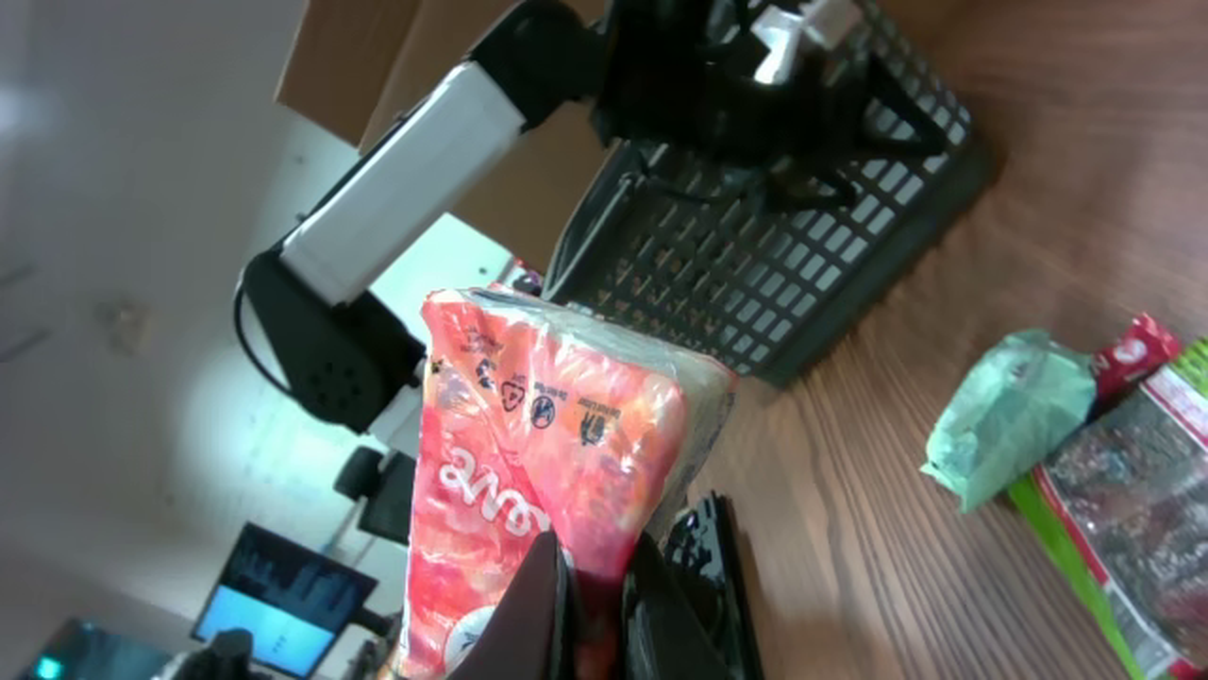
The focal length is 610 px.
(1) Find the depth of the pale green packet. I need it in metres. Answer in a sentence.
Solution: Its depth is about 0.360 m.
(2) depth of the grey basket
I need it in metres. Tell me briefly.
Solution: Depth: 0.611 m.
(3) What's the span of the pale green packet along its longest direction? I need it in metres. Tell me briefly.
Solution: Around 0.104 m, longest side.
